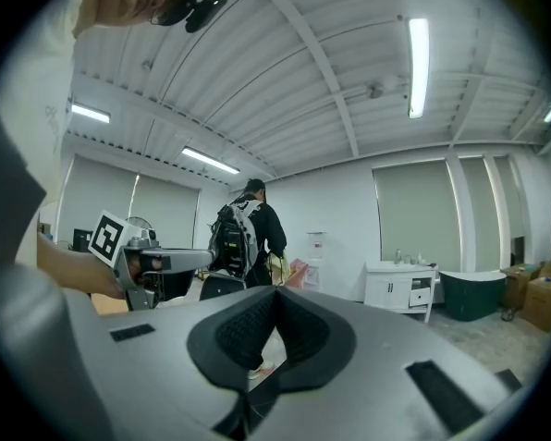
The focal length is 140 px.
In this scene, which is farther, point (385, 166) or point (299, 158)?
point (299, 158)

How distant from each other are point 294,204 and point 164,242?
354.6cm

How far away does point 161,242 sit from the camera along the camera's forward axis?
9.930ft

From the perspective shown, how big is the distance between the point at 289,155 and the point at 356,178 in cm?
148.9

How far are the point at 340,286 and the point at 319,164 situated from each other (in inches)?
99.93

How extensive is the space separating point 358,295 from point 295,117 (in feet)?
10.613

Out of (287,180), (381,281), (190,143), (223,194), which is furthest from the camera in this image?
(223,194)

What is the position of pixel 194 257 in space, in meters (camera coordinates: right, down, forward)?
(-0.117, 0.055, 0.182)

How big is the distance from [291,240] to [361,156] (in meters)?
2.299

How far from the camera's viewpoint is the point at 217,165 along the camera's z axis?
2.470 metres

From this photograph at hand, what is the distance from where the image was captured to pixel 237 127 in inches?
77.72

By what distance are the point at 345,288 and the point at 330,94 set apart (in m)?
3.065

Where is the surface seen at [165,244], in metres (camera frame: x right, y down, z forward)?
(-2.942, 0.671, 3.105)

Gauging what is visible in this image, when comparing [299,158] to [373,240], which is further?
[299,158]

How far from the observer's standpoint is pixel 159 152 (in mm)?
2425

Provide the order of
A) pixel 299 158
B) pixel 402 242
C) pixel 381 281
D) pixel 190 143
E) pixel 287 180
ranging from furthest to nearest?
pixel 287 180, pixel 299 158, pixel 190 143, pixel 402 242, pixel 381 281

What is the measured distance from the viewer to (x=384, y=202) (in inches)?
85.30

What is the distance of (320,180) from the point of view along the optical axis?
115.53 inches

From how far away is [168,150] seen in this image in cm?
241.4

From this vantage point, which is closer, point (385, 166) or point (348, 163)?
point (385, 166)

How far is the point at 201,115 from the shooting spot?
161.6 cm

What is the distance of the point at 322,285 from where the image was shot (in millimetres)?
2601

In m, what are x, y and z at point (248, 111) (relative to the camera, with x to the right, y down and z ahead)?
(-0.397, -1.577, 1.656)
